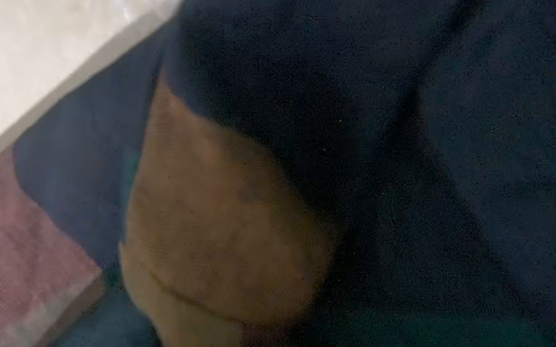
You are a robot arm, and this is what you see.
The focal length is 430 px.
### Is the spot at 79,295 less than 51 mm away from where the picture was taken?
nope

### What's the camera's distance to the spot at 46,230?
110 mm or so.

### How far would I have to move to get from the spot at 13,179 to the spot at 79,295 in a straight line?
They're about 35 mm apart.

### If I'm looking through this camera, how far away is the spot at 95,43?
Around 103 mm.

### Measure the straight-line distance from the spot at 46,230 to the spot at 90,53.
approx 46 mm

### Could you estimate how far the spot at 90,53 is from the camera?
104 mm.

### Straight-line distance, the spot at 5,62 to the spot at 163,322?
Roughly 87 mm.

